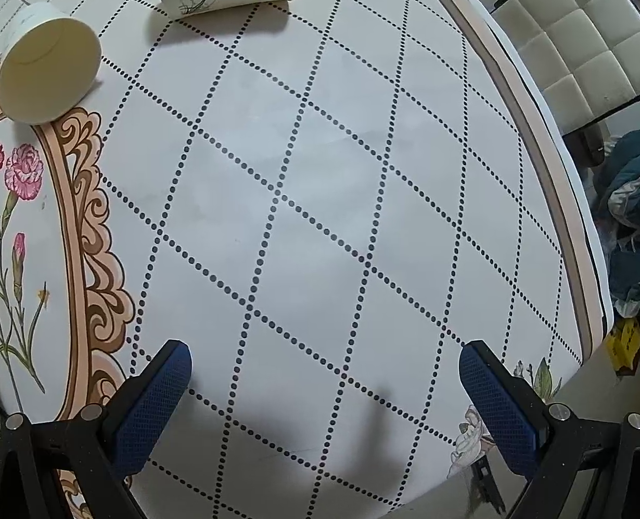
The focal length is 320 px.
What distance separates the spot at (219,249) from the camera? Use cm. 16.2
depth of the spot at (217,332)
Use cm. 15.8
Estimate the camera's range to the spot at (344,441). Use cm. 16.5
please estimate depth for the spot at (549,245)
Use cm. 21.0
checking depth order, the spot at (550,201) or the spot at (189,402) nearer the camera? spot at (189,402)
Say the depth of the spot at (220,387). Use cm. 15.5
distance the spot at (220,387) and the spot at (344,441)
Use cm. 7.7
